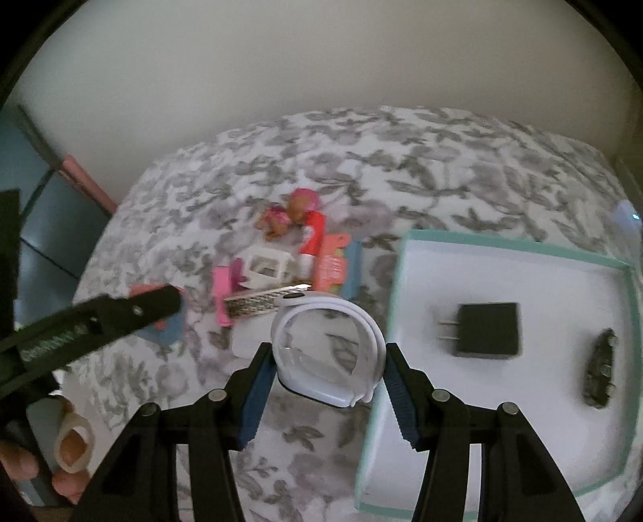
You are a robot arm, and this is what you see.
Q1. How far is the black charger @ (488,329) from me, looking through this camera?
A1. around 151 millimeters

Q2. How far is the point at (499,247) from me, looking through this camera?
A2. around 184 millimeters

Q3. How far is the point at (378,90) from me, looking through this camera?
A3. around 360 millimeters

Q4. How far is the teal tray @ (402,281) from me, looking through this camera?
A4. around 204 millimeters

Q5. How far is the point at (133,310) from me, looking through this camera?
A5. around 94 millimeters

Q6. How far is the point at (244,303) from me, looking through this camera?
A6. around 206 millimeters

